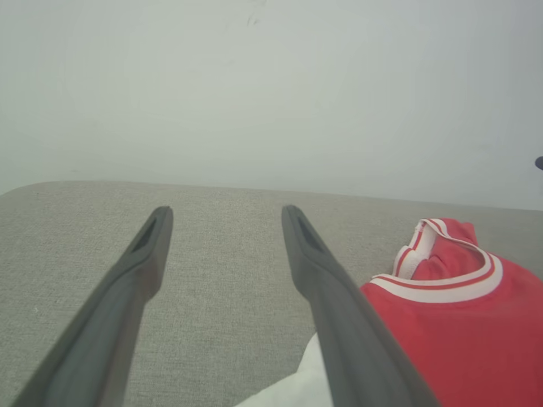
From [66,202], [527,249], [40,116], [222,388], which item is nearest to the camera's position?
[222,388]

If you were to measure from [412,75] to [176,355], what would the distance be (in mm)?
606

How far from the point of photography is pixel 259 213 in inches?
15.20

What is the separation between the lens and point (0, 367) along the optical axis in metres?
0.169

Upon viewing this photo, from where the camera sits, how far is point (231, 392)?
189 millimetres

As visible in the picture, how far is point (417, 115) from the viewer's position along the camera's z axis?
591 mm

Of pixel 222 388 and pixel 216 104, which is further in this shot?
pixel 216 104

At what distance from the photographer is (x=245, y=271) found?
282 mm

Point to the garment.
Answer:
[470, 316]

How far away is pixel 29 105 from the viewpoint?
480mm

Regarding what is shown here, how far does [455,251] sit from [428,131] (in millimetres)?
412

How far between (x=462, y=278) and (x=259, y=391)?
20.3cm

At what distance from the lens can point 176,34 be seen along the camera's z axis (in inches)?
18.10

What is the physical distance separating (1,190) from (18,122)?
19.6 cm

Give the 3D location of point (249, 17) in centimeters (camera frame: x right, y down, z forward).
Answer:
(-3.9, -32.5, 46.4)

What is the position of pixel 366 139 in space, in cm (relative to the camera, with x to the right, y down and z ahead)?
(19.8, -13.5, 60.4)

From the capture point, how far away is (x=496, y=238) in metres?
0.416

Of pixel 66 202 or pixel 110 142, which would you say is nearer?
pixel 66 202
